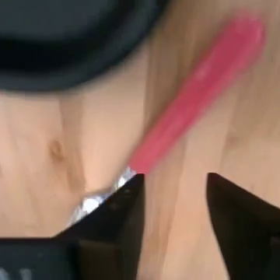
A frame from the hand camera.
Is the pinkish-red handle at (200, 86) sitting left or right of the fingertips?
Right
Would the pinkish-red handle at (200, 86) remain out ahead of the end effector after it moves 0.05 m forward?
Nope
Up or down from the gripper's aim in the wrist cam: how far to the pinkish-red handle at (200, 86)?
Up 0.040 m
